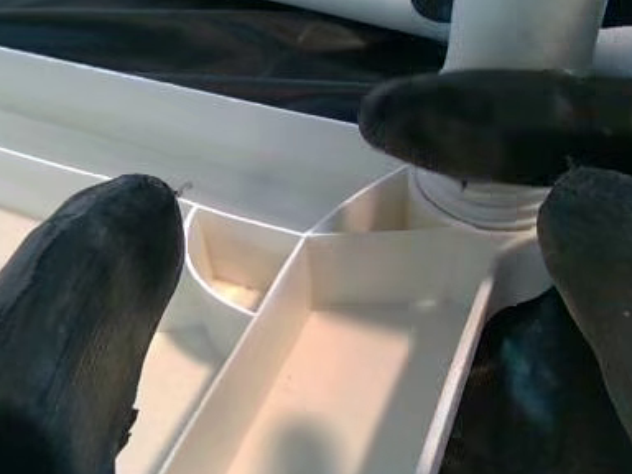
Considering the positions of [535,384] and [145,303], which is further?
[535,384]

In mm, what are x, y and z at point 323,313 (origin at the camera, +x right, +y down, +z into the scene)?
(2, 22, 200)

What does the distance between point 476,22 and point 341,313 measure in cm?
9.0

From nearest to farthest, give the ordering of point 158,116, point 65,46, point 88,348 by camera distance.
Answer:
point 88,348, point 158,116, point 65,46

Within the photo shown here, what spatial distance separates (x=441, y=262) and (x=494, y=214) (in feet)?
0.068

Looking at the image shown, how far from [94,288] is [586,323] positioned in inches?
2.50

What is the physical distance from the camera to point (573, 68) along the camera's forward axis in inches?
6.41

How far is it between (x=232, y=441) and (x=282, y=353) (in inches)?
1.08

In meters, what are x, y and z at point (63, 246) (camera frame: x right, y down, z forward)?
(-0.027, 0.001, 0.072)

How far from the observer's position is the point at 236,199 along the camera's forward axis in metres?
0.230

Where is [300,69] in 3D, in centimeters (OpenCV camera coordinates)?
(-0.7, -7.6, 29.9)

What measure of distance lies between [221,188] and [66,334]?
172 mm

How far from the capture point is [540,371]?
7.74 inches

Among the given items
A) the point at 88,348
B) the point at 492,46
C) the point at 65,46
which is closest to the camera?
the point at 88,348

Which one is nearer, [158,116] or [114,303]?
[114,303]

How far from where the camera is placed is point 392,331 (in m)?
0.194

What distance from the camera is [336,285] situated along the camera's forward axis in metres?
0.198

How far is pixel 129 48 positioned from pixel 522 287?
8.37 inches

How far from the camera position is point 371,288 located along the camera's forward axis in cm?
19.8

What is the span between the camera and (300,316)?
0.637 feet

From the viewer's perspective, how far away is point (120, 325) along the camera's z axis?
76 mm

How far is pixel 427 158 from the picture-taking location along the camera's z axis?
171 millimetres

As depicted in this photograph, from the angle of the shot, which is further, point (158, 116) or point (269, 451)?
point (158, 116)
